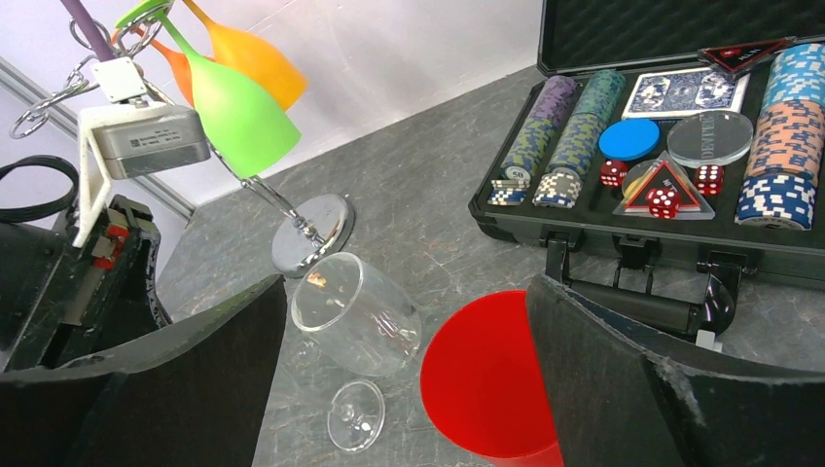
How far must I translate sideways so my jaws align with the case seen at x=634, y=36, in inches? 9 in to the right
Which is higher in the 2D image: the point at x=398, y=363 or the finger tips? the finger tips
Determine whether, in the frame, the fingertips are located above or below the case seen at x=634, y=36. below
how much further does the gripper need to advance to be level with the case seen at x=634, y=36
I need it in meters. around 0.36 m
